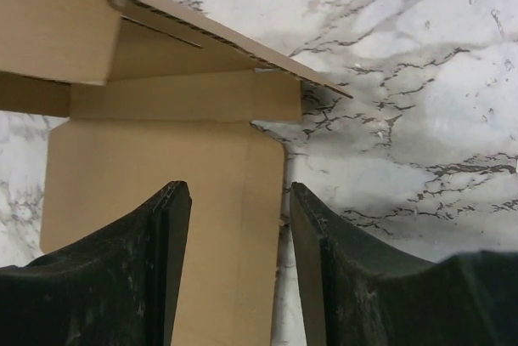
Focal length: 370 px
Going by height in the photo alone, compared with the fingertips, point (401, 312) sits lower.
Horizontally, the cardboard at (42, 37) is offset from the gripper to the left.
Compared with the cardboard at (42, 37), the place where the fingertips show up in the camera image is lower.
